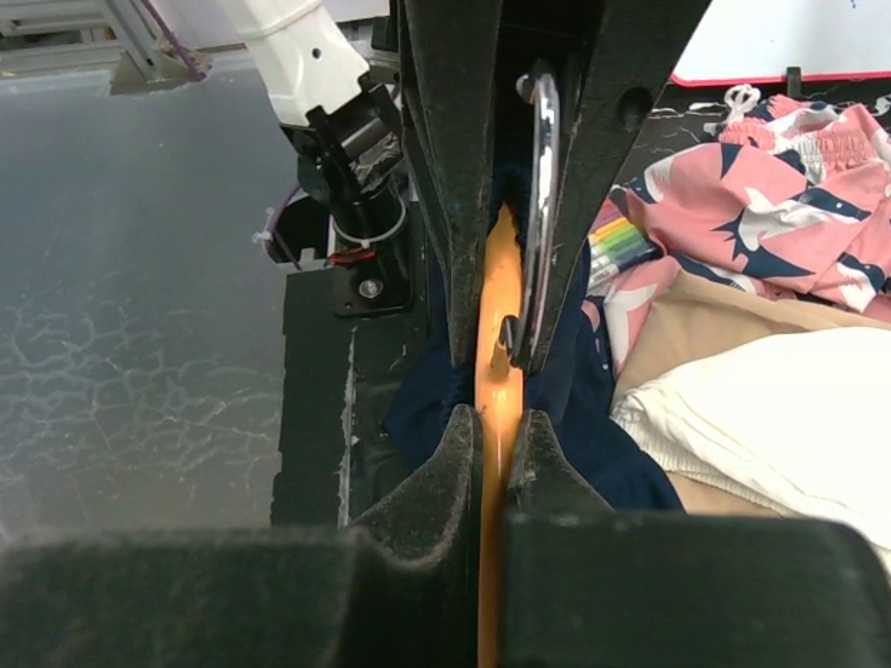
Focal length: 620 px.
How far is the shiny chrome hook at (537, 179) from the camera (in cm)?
14.7
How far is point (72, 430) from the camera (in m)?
0.485
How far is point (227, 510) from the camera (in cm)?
44.6
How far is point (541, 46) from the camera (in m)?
0.140
